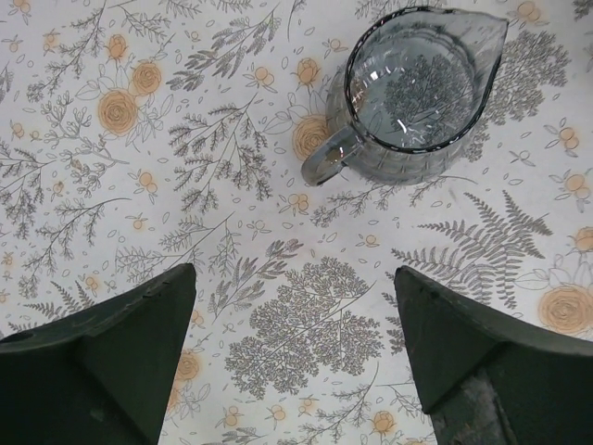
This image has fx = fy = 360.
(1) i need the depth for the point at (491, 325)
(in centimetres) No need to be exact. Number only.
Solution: 8
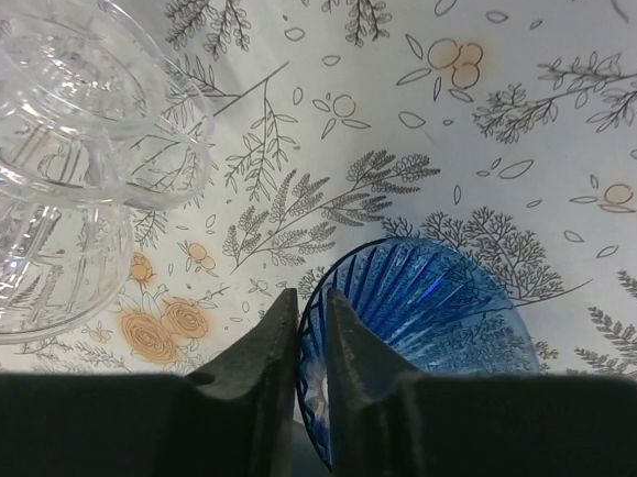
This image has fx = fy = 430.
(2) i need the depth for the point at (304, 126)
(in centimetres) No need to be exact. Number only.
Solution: 16
